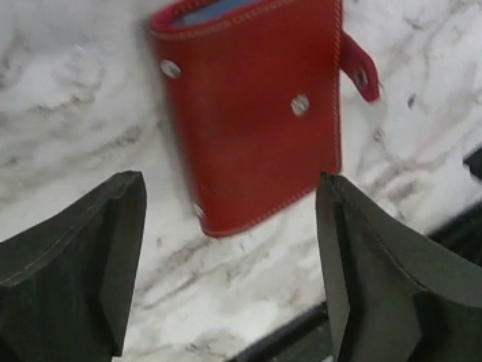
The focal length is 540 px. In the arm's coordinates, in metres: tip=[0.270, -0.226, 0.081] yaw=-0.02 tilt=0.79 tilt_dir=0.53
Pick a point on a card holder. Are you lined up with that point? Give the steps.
Card holder: at (251, 67)
Spot straight below the gripper: (113, 102)
Error right in the picture ≈ 0.048 m
Error up in the picture ≈ 0.009 m
Picture right, in the arm's axes = (cos(yaw), sin(yaw)) = (cos(-0.02), sin(-0.02)) = (1.000, -0.020)
Picture up, in the arm's axes = (-sin(yaw), cos(yaw)) = (0.020, 1.000)
Move = error right × picture right + error up × picture up = 0.048 × (1.000, -0.020) + 0.009 × (0.020, 1.000) = (0.048, 0.008) m
Goal = tip + move = (0.270, -0.226) + (0.048, 0.008) = (0.318, -0.218) m
Distance to move = √(0.048² + 0.008²) = 0.049 m
Lined up (within 0.02 m)? 0.049 ≥ 0.02, so no
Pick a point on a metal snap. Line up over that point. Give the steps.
Metal snap: at (169, 67)
Spot straight below the gripper: (113, 102)
Error right in the picture ≈ 0.017 m
Error up in the picture ≈ 0.014 m
Picture right, in the arm's axes = (cos(yaw), sin(yaw)) = (cos(-0.02), sin(-0.02)) = (1.000, -0.020)
Picture up, in the arm's axes = (-sin(yaw), cos(yaw)) = (0.020, 1.000)
Move = error right × picture right + error up × picture up = 0.017 × (1.000, -0.020) + 0.014 × (0.020, 1.000) = (0.017, 0.014) m
Goal = tip + move = (0.270, -0.226) + (0.017, 0.014) = (0.287, -0.212) m
Distance to move = √(0.017² + 0.014²) = 0.022 m
Lined up already (within 0.02 m)? 0.022 ≥ 0.02, so no
